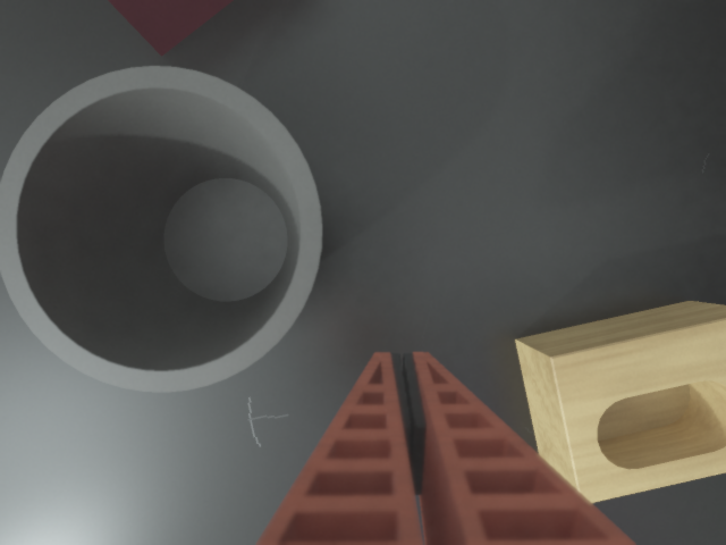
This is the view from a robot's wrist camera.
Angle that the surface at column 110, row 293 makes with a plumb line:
11 degrees
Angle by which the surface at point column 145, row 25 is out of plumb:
0 degrees
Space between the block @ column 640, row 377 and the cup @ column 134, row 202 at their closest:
75 millimeters
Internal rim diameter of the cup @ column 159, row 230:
63 millimeters
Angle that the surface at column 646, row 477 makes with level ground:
0 degrees
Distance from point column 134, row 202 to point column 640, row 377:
162 millimeters
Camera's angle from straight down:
2 degrees
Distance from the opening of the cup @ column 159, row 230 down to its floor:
55 millimeters
